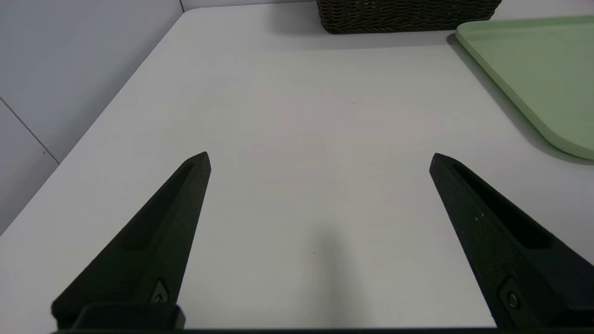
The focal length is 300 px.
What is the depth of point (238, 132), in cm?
29.0
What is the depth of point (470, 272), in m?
0.179
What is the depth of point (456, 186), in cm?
10.1
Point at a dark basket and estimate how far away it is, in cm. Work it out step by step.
Pixel: (349, 16)
Edge pixels: (319, 16), (490, 16)
Span in the image = 490 - 319 = 171 px
Actual span ≈ 23.4 cm
Depth = focal length · actual span / span in the image = 300 · 23.4 / 171 = 41.1 cm
